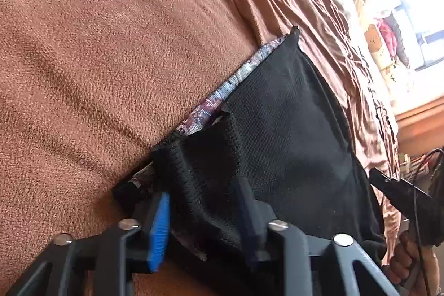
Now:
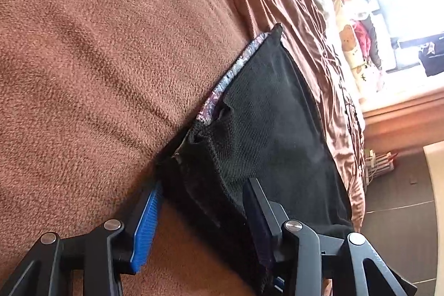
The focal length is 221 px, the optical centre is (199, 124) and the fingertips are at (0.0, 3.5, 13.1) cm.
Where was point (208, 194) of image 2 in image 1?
[186, 221]
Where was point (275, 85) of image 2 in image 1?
[291, 93]
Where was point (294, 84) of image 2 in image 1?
[316, 90]
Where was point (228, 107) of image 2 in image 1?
[227, 113]
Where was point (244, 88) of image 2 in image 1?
[250, 95]
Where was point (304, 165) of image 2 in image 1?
[327, 178]
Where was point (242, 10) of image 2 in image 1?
[246, 13]
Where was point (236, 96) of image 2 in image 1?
[239, 105]
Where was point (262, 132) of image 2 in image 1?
[274, 144]
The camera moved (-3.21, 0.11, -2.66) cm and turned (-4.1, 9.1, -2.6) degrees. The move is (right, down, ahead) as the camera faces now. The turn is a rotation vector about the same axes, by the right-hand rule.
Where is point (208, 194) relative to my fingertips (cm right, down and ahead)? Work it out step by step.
Match in image 1: (186, 221)
Lens distortion: small
Without the rotation = (186, 221) rotated by (4.1, -9.1, 2.6) degrees = (147, 203)
Parallax in x = 147 − 208 = -61 px
Pixels from centre = 147 − 199 = -52 px
Depth = (focal length × move right − pixels from centre × move ahead) / parallax = (221 × (-3.21) − (-52) × (-2.66)) / (-61) = (-709.41 − 138.32) / (-61) = -847.73 / (-61) = 13.9 cm
Right of the camera ≈ 0.6 cm
Down from the camera ≈ 4.6 cm
From the fingertips = (right, down, depth) − fingertips = (0.6, 4.6, 13.9) − (0.0, 3.5, 13.1) = (0.6, 1.1, 0.8) cm
Between the fingers? maybe
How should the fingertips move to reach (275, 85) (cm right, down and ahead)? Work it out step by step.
Match in image 1: (291, 93)
Lens distortion: small
Without the rotation = (291, 93) rotated by (4.1, -9.1, 2.6) degrees = (254, 82)
Parallax in x = 254 − 275 = -21 px
Pixels from centre = 254 − 199 = 55 px
Depth = (focal length × move right − pixels from centre × move ahead) / parallax = (221 × (-3.21) − 55 × (-2.66)) / (-21) = (-709.41 − (-146.3)) / (-21) = -563.11 / (-21) = 26.8 cm
Right of the camera ≈ 9.7 cm
Down from the camera ≈ -5.0 cm
From the fingertips = (right, down, depth) − fingertips = (9.7, -5.0, 26.8) − (0.0, 3.5, 13.1) = (9.7, -8.5, 13.7) cm
Between the fingers? no
